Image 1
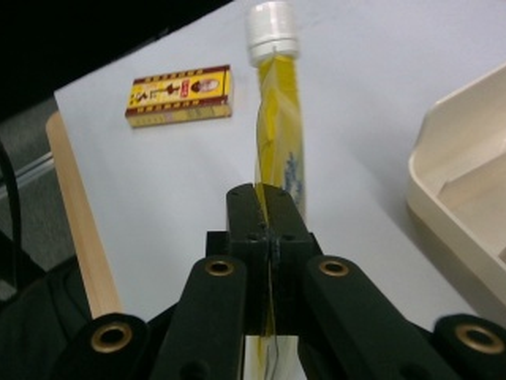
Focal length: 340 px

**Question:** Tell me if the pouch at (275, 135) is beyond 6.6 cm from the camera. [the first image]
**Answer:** Yes

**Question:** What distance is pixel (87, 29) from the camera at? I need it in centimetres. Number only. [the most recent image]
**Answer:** 124.0

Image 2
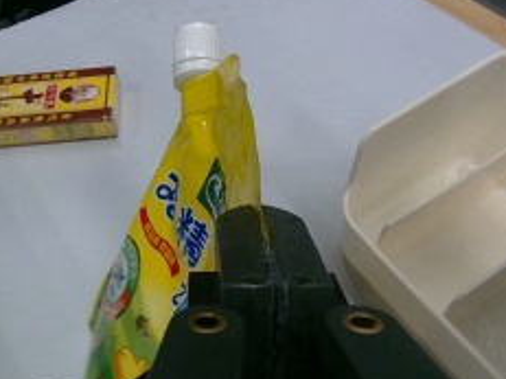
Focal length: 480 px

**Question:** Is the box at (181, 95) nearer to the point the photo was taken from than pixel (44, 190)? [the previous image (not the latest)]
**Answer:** Yes

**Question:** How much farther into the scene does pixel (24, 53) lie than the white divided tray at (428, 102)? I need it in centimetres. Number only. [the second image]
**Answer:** 16.6

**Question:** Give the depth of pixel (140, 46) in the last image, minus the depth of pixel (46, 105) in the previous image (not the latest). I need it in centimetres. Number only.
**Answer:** -103.1

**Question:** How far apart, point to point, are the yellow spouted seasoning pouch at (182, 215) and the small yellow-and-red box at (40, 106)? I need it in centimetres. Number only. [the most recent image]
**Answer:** 25.1

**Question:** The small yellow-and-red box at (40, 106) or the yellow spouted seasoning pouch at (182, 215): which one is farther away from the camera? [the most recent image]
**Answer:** small yellow-and-red box

